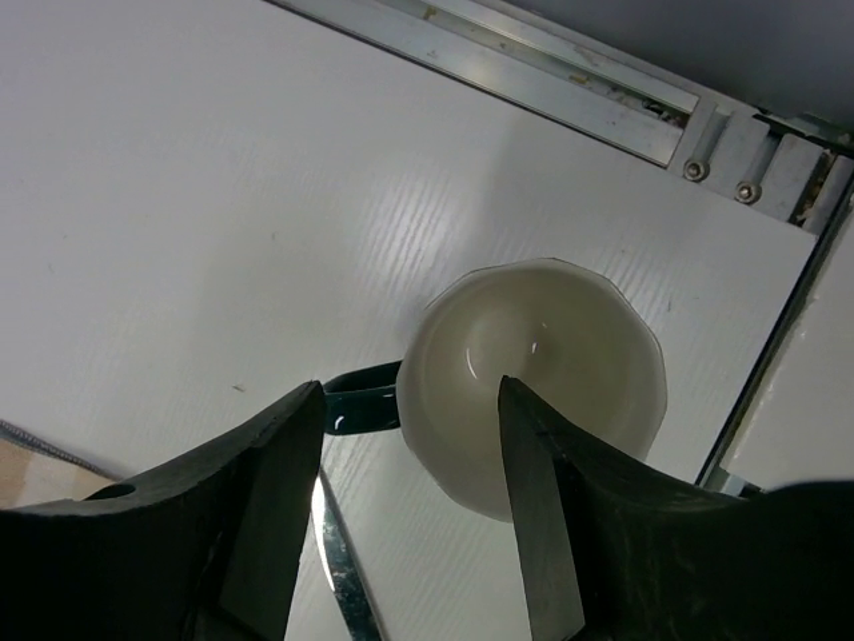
Input: Looking at the image, how far left or right of the fingertips is the handle at (360, 401), in centimeters? Tell me briefly.
Output: Maybe 1.8 centimetres to the left.
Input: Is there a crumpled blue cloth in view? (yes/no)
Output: no
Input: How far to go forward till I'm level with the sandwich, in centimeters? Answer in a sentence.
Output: There isn't a sandwich in this view.
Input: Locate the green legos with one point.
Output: I can't spot any green legos.
